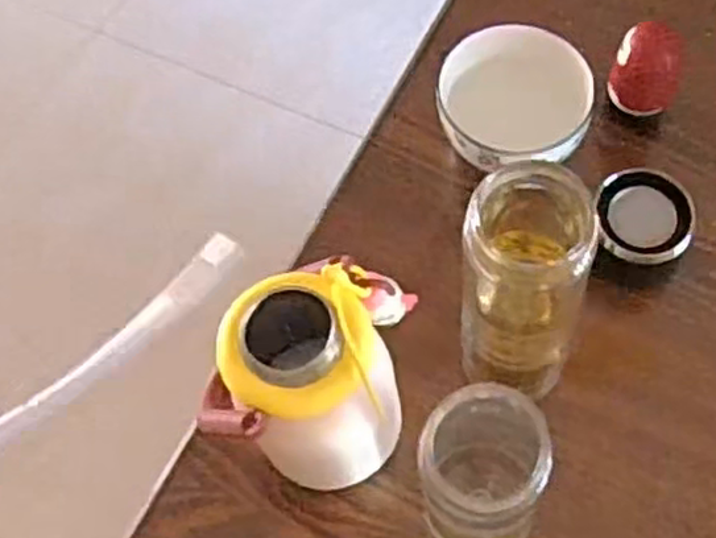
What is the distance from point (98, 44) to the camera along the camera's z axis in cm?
186.7

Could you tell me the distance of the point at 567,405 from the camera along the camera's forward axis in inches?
23.13

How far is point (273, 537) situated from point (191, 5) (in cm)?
152.4

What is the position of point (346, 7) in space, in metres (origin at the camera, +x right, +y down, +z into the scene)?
(-0.017, -0.513, 1.789)

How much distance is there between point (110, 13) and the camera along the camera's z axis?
195.9cm

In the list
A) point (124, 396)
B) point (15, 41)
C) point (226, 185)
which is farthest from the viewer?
point (15, 41)

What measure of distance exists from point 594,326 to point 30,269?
1142 mm

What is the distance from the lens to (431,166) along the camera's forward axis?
28.13 inches

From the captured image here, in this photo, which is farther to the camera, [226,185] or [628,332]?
[226,185]

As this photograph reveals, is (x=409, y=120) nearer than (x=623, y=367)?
No

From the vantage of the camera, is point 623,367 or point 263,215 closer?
point 623,367

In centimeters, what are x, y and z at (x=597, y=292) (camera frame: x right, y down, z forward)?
(16.8, 1.6, 60.6)

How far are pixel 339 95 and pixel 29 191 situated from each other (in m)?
0.518

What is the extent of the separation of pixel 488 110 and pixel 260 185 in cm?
90.2

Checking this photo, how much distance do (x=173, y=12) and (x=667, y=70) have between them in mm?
1448

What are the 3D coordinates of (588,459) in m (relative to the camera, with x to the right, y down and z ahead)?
(0.153, 0.127, 0.574)

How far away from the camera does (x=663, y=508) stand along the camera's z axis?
55.5 centimetres

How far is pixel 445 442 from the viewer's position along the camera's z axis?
550 mm

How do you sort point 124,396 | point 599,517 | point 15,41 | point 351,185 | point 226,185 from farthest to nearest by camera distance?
point 15,41 > point 226,185 > point 124,396 > point 351,185 > point 599,517

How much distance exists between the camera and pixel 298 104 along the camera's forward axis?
1538mm

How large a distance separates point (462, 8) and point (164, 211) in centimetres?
87.2

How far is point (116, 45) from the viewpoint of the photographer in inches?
72.97

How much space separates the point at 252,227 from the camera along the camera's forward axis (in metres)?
1.499
